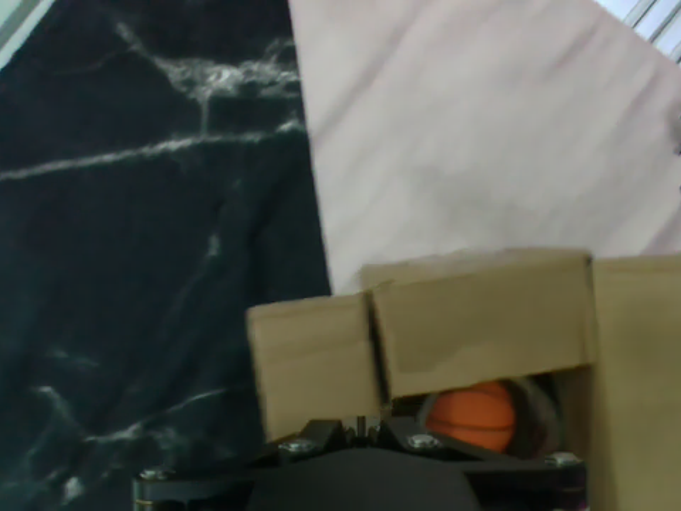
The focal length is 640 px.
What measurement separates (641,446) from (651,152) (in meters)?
0.225

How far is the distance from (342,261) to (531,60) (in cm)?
18.9

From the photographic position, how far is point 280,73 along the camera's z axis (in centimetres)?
43.6

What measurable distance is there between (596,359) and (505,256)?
8.1 centimetres

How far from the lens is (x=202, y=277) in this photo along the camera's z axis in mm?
443

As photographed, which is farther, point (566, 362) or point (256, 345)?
point (566, 362)

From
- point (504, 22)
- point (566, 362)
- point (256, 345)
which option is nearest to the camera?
point (256, 345)

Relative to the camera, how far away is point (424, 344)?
300 millimetres

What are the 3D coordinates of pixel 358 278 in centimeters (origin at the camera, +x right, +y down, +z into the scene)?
(1.2, 1.6, 44.1)

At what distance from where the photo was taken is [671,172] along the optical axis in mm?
434

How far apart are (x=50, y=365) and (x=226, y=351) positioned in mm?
118

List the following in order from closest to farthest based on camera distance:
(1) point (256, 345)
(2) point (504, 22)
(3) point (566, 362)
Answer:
(1) point (256, 345) < (3) point (566, 362) < (2) point (504, 22)

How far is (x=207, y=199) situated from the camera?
1.445ft

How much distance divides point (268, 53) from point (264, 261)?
0.463ft

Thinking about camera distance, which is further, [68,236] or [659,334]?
[68,236]

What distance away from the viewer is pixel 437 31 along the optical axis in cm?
43.3

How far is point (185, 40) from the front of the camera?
1.431ft

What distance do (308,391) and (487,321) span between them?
90 millimetres

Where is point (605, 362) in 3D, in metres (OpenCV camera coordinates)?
(0.125, 0.051, 0.299)

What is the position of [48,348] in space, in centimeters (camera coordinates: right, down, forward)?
(-19.6, 6.3, 44.6)

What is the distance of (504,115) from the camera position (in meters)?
0.435

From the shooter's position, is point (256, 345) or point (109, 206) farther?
point (109, 206)

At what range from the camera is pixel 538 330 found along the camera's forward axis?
0.989 ft
